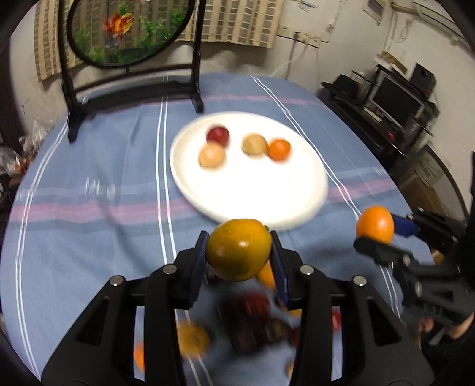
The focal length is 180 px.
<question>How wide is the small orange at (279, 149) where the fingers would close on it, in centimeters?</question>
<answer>Somewhere near 4.1 cm.</answer>
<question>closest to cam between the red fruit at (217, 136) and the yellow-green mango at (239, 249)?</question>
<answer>The yellow-green mango, I think.</answer>
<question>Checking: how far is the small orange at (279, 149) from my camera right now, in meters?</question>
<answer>0.302 m.</answer>
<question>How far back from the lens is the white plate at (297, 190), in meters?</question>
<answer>Roughly 0.289 m from the viewpoint.</answer>
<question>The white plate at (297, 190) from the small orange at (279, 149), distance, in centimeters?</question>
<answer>Close to 7.6 cm.</answer>
